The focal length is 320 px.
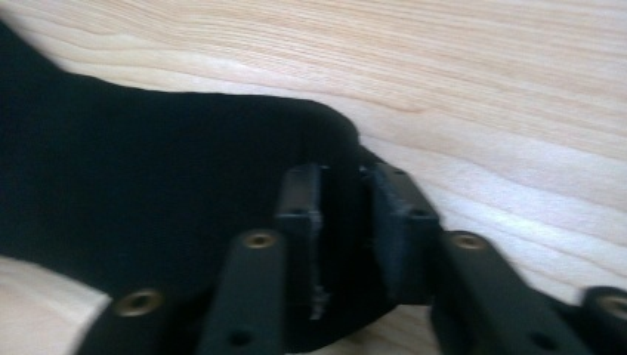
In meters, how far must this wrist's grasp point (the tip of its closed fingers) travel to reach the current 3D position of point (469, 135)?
0.057

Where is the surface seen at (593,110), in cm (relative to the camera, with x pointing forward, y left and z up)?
(12.0, -10.6, 2.5)

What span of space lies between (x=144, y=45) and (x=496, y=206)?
0.175 meters

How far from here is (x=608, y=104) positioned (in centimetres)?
12.1

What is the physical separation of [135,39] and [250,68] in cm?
6.8

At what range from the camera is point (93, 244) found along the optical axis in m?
0.101

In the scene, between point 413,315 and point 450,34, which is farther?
point 450,34

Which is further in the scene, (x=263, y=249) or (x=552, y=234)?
(x=552, y=234)

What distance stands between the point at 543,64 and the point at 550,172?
4.8 cm

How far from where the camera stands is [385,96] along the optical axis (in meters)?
0.133

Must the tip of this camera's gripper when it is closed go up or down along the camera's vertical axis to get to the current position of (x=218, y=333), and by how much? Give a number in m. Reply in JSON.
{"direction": "down", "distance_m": 0.017}

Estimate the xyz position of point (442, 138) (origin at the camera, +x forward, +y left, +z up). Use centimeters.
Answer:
(12.3, -5.0, 1.5)

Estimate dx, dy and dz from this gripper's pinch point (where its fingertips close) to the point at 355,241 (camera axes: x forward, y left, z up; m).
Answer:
(-0.020, -0.003, -0.012)

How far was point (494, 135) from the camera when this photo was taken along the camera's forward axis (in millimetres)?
121

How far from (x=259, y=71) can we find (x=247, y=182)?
6.3 centimetres

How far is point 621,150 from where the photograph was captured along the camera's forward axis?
11.4 cm

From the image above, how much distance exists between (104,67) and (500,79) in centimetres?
18.3

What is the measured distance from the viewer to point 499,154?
0.388ft

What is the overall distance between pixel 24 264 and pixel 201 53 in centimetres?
10.9

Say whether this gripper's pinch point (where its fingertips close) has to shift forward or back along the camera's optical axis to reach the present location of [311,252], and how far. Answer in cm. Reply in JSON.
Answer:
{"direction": "back", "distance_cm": 4.0}

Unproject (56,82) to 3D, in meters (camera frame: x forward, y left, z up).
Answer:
(0.151, 0.122, 0.045)

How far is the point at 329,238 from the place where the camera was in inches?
3.56

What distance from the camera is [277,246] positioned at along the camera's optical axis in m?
0.068

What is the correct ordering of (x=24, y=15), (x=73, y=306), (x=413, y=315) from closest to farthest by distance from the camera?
(x=413, y=315)
(x=73, y=306)
(x=24, y=15)

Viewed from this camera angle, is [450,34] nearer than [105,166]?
No

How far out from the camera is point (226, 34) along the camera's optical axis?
0.157 m

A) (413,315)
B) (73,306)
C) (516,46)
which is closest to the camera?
(413,315)
